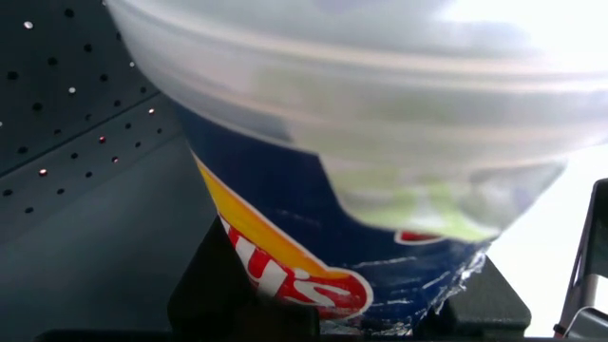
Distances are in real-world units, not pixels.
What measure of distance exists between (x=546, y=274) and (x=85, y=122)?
0.608 metres

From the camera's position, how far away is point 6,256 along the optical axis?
9.78 inches

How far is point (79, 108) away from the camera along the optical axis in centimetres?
24.1

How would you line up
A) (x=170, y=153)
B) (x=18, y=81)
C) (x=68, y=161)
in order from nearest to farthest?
(x=18, y=81)
(x=68, y=161)
(x=170, y=153)

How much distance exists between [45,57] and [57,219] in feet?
0.461

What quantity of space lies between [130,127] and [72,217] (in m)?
0.095

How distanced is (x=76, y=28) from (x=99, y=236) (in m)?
0.181

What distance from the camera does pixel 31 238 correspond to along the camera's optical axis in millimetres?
258

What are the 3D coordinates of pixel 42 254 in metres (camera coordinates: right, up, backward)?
(-0.226, -0.068, -0.265)

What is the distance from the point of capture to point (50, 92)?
22.0cm

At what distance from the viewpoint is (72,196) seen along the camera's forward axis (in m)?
0.271

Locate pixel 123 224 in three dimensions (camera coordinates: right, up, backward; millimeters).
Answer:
(-177, -48, -301)

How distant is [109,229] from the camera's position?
0.969 feet

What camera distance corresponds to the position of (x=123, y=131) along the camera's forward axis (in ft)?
0.923

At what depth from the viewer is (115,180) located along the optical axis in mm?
298

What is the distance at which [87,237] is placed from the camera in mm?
285

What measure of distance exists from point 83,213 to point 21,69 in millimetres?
133

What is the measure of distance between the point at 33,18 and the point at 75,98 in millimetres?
58

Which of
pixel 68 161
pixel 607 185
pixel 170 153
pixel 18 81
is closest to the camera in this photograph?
pixel 18 81

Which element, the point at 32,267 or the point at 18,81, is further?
the point at 32,267

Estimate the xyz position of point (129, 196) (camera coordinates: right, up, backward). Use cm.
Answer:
(-17.3, -2.0, -30.6)

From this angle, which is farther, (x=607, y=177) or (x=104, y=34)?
(x=607, y=177)

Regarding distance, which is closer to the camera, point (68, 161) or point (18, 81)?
point (18, 81)
